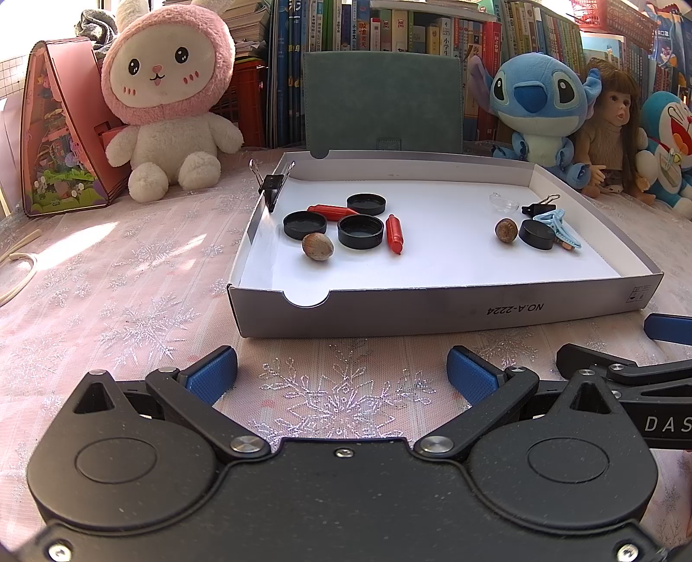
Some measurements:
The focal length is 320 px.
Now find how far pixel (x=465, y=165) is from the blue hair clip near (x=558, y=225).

About 5.3 in

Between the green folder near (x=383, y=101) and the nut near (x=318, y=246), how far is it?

About 10.7 in

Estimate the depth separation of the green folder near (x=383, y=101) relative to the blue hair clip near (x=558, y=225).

About 5.3 in

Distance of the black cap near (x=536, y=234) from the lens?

About 9.1 in

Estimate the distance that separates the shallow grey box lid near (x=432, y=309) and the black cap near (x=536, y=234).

About 5.9 in

